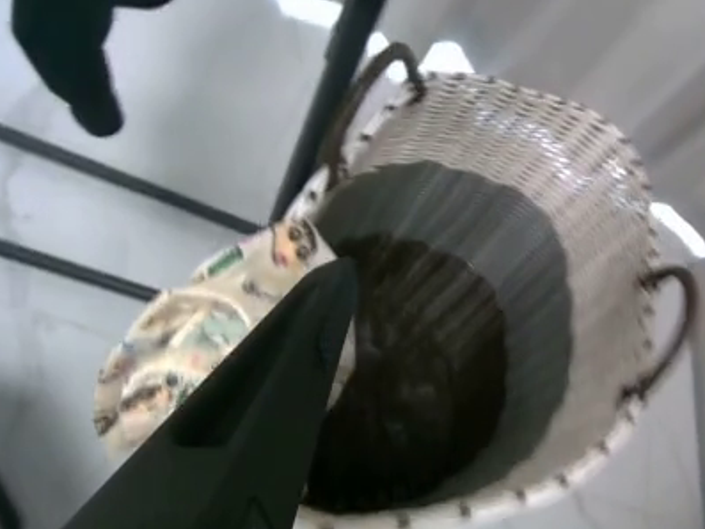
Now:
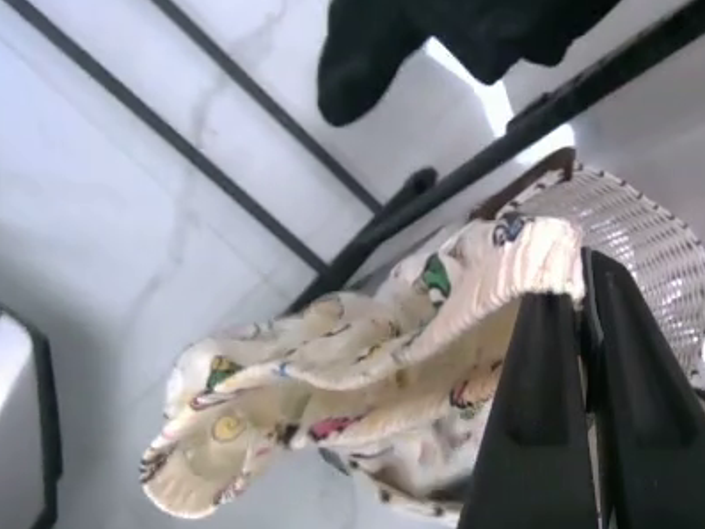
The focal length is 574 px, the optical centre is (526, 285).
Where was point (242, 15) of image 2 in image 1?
[10, 81]
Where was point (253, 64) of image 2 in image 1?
[43, 127]
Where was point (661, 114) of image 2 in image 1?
[520, 6]
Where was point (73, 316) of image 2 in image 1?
out of view
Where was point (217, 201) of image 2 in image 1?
[63, 291]
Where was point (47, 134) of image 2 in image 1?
out of view
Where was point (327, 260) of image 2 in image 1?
hidden
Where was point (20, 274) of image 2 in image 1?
out of view
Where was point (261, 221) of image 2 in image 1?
[128, 293]
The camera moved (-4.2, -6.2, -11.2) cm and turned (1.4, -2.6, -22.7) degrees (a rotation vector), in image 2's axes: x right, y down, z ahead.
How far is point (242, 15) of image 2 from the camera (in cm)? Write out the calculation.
Match in image 1: (10, 81)
Lens distortion: too large to triangulate
Depth ≈ 85.4 cm
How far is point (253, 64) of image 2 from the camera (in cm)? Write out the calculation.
Match in image 1: (43, 127)
Lens distortion: too large to triangulate
Depth ≈ 85.4 cm
